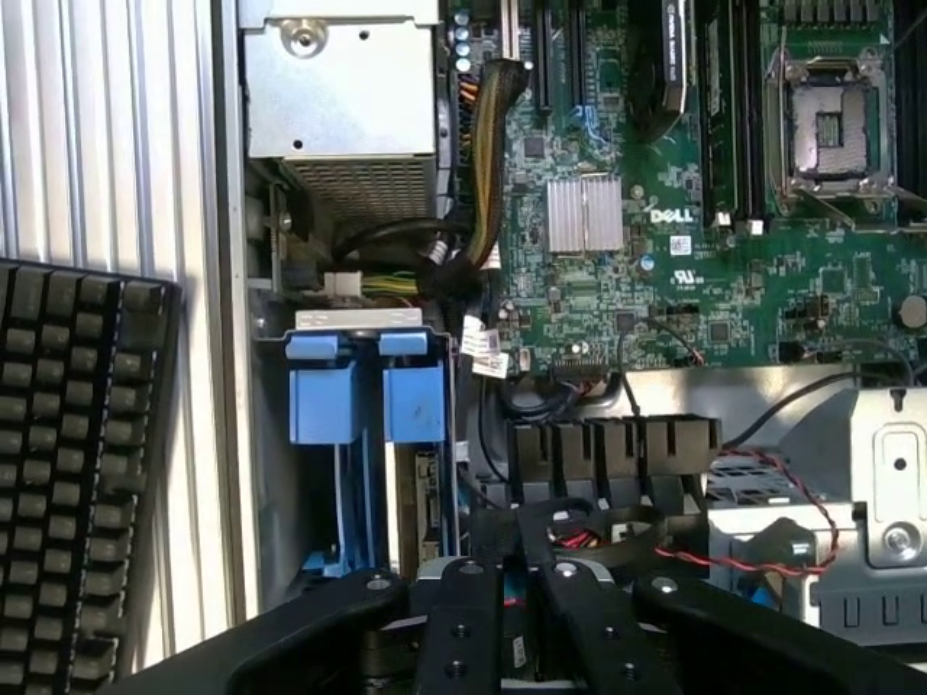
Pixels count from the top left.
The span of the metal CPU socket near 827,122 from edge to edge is 0.08 m.
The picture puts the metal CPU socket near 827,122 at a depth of 0.35 m.
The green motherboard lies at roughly 0.33 m from the camera.
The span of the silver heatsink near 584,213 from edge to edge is 0.04 m.
